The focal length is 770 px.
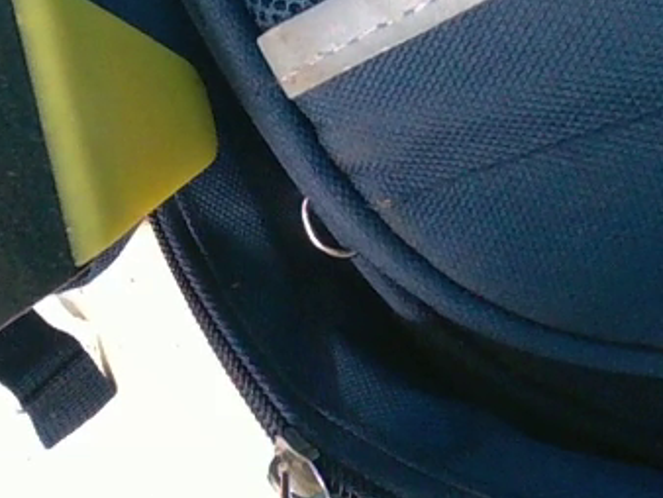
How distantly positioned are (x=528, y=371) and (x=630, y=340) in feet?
0.09

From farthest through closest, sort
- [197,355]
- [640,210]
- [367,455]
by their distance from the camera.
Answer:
[197,355] > [367,455] > [640,210]

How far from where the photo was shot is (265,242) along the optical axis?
13.8 centimetres

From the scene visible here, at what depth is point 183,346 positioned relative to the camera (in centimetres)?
20.2

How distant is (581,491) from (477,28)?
0.07 metres

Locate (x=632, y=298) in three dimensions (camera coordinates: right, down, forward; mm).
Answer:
(37, 6, 97)

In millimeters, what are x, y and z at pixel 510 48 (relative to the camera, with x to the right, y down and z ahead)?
(21, -23, 91)

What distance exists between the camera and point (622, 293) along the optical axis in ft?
0.32

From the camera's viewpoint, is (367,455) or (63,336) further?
(63,336)

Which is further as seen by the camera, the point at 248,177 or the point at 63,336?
the point at 63,336

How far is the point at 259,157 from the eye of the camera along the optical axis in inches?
5.25

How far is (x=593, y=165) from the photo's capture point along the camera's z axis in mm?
93

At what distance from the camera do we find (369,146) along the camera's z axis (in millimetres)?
103

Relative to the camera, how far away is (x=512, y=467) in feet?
0.39

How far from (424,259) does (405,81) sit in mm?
25

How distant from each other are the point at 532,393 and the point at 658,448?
0.02 m

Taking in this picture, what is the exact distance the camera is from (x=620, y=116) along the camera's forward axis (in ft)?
0.29

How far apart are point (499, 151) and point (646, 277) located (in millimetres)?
23

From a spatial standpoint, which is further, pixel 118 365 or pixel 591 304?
pixel 118 365

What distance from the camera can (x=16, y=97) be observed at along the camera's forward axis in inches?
3.40

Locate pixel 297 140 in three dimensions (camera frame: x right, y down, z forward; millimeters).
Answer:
(-5, -15, 106)

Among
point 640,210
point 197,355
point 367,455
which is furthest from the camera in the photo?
point 197,355

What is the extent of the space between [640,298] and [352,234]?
38mm
